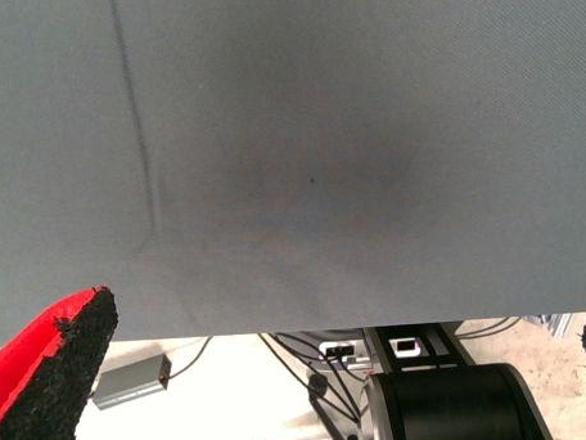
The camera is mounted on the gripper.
Prompt: How much more remote from the camera is the black stand at <451, 422> than the point at <361, 310>, in centimeters?
Response: 26.8cm.

Prompt: Where along the depth axis is the point at <288, 14>, counting from the camera, in centimeters?
Response: 17.8cm.

Prompt: What's the camera depth reading for the point at <204, 315>, in centimeters?
Response: 24.7cm.

Prompt: Which of the point at <333, 290> and the point at <48, 155> is at the front, depth-wise?
Response: The point at <48, 155>.

